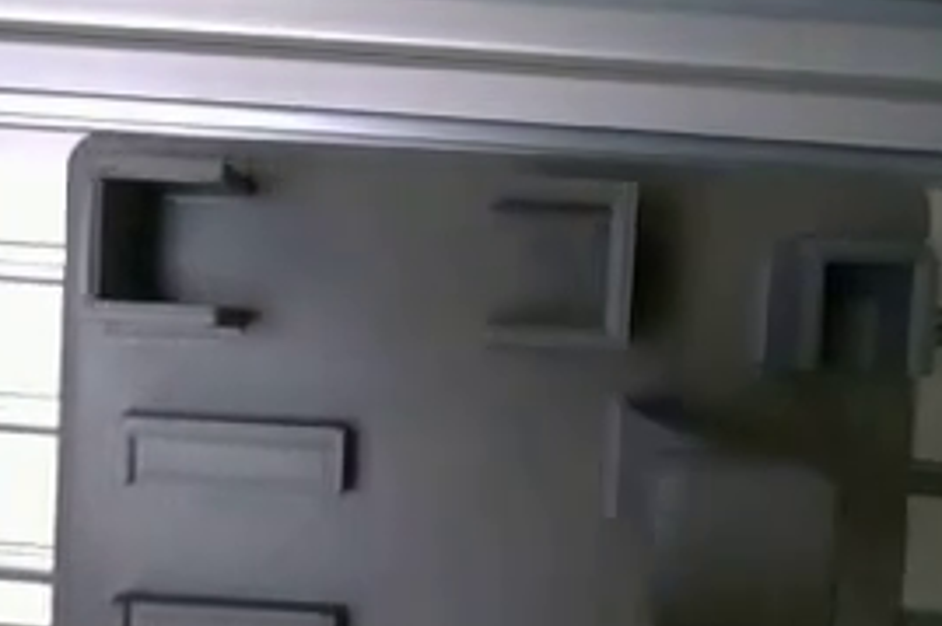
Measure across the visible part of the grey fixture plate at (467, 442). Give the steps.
Real size ≈ 21.8 cm
Opposite edges: (57, 527), (901, 558)
Size in the image = √((901 − 57)² + (558 − 527)²) = 845 px
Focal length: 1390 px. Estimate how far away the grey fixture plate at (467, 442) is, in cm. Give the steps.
Depth = focal length × real size / size in the image = 1390 × 21.8 / 845 = 35.9 cm
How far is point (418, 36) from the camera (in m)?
0.353
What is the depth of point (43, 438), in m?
0.364
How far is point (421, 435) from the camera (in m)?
0.355
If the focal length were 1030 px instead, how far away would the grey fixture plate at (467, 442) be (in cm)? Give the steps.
Depth = focal length × real size / size in the image = 1030 × 21.8 / 845 = 26.6 cm
